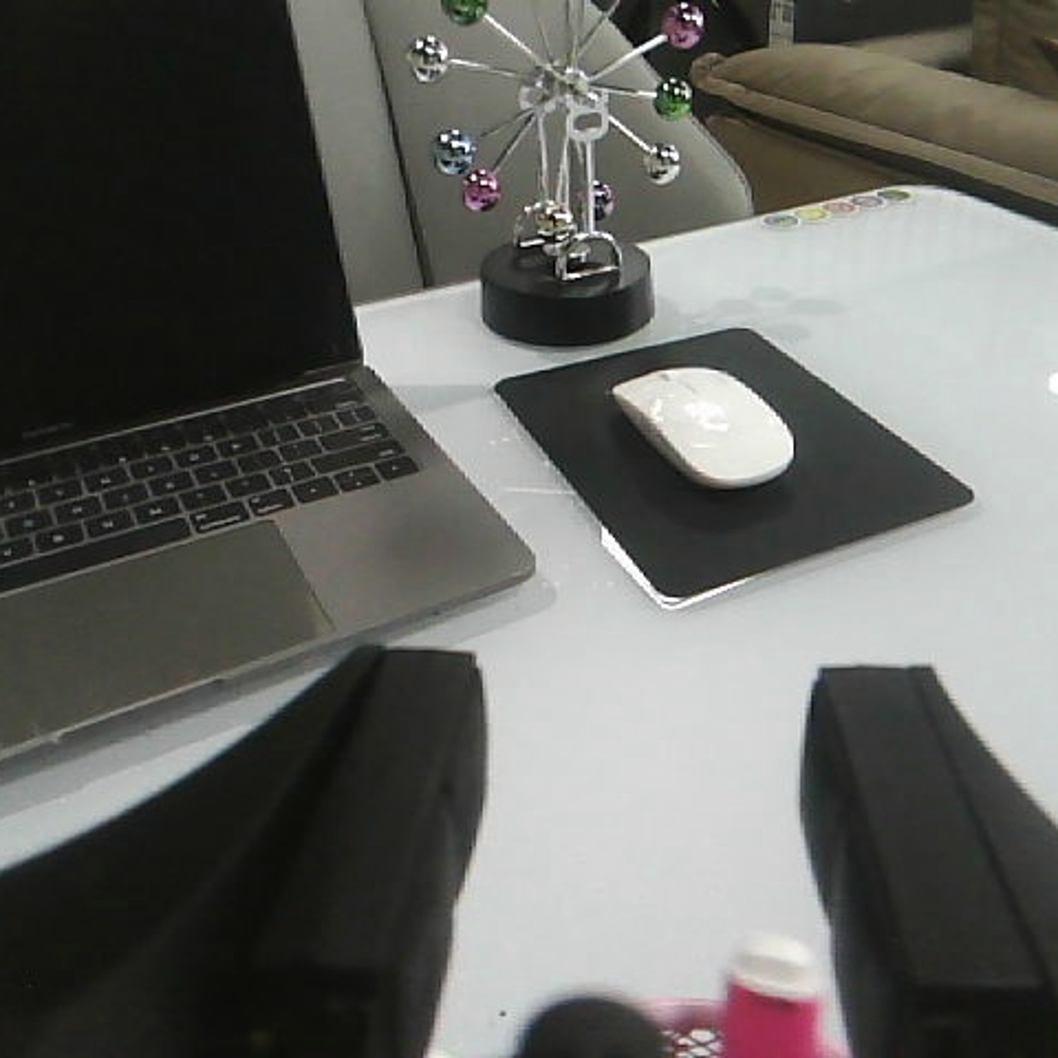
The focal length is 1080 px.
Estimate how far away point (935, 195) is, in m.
0.86
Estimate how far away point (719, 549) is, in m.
0.46
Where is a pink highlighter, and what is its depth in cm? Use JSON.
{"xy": [772, 986], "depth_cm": 17.2}
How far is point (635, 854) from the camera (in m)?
0.33
